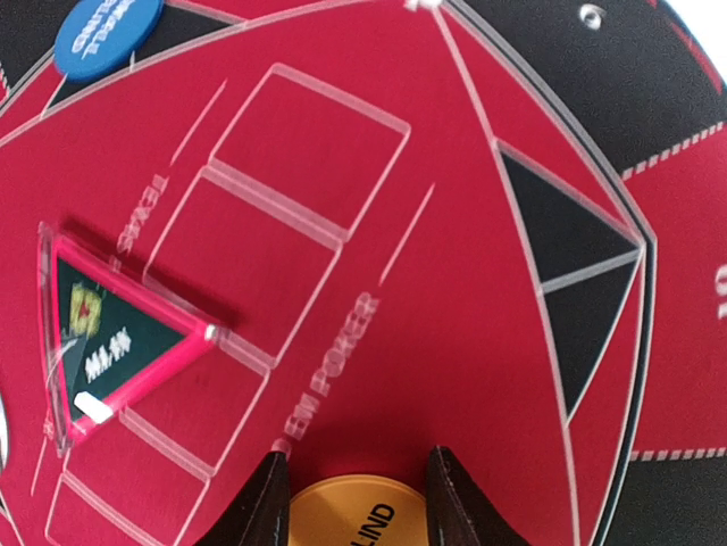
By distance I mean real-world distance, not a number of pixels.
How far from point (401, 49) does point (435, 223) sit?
0.180ft

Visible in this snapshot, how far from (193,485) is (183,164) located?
0.092 metres

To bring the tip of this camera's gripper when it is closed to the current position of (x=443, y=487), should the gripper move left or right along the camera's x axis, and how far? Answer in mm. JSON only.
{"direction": "right", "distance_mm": 19}

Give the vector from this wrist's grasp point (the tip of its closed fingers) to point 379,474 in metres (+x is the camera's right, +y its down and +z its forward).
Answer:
(0.006, 0.002, 0.001)

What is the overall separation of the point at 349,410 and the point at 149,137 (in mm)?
97

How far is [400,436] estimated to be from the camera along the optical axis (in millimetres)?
95

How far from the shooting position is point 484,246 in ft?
0.326

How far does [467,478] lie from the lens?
0.076 m

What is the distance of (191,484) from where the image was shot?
9.4cm

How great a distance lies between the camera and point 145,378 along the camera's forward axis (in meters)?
0.093

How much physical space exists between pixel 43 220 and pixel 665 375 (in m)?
0.209

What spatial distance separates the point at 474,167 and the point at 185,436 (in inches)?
4.27

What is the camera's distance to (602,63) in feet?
0.344

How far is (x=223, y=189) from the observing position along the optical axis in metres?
0.101

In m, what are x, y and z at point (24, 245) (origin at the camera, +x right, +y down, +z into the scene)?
(-0.112, -0.009, 0.100)

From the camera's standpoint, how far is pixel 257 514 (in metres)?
0.065

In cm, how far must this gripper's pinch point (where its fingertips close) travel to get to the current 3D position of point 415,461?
1.5

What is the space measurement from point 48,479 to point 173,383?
0.070m

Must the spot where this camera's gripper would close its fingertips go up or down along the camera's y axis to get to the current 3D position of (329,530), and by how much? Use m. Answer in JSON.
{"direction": "down", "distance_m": 0.017}

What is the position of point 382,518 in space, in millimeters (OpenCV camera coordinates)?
(7, 65, 88)

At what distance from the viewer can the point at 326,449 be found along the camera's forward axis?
95mm

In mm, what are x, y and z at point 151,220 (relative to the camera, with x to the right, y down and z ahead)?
(-57, -14, 101)
